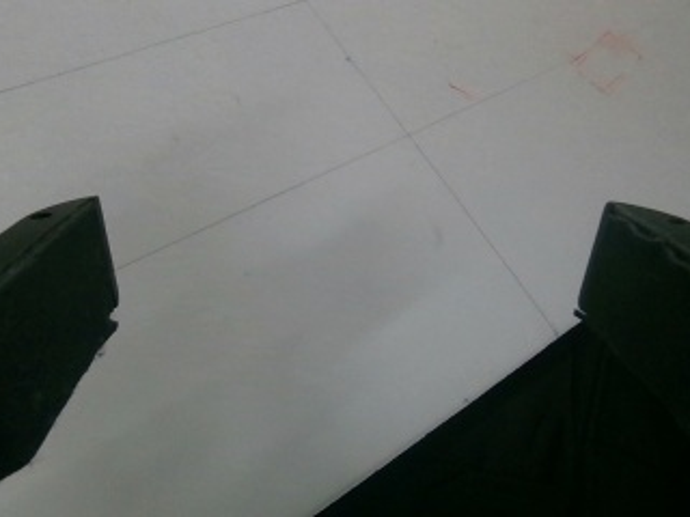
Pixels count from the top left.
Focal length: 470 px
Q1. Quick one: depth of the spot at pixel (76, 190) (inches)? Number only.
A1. 6.8

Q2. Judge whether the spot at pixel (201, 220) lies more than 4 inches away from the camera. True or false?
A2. true

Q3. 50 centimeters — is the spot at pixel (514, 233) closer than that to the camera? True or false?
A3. true

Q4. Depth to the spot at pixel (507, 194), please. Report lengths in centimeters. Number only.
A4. 21.7

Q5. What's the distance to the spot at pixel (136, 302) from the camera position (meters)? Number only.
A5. 0.163

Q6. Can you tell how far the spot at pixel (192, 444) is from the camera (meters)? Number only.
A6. 0.150

